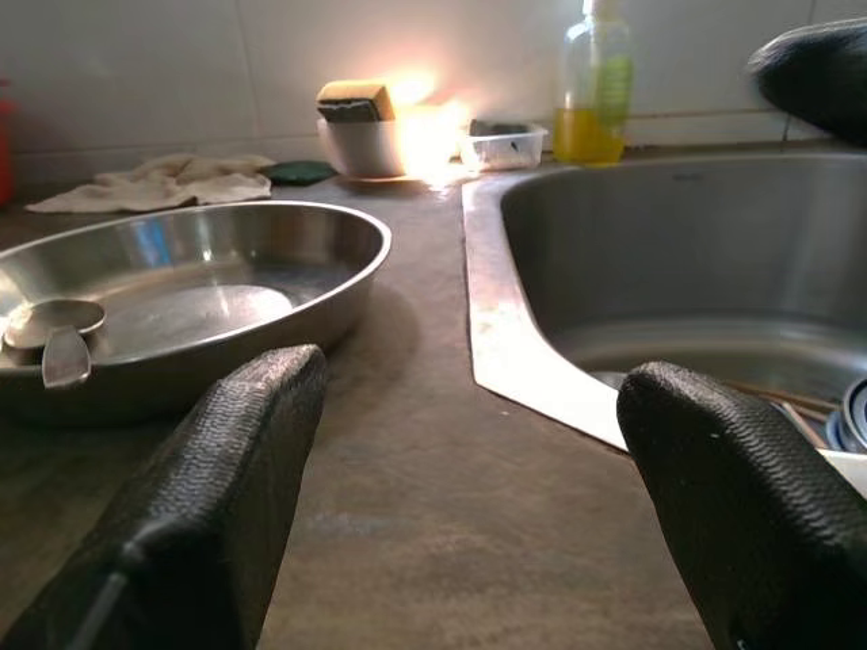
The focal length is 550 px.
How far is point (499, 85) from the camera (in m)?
0.58
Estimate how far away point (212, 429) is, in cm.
6.7
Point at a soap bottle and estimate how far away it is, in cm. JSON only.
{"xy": [594, 91], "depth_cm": 51.0}
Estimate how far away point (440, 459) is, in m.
0.16
